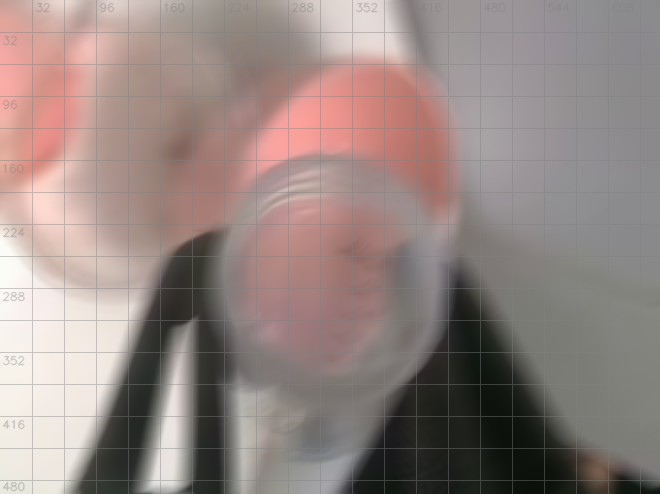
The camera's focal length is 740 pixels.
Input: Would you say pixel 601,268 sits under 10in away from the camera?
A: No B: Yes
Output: A: No
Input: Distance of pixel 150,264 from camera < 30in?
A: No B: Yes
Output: B: Yes
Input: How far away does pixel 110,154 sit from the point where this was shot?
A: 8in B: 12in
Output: B: 12in
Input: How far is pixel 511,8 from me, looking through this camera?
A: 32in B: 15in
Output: B: 15in
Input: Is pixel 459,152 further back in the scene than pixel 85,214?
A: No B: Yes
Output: B: Yes
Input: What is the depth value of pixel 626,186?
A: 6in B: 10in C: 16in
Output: C: 16in
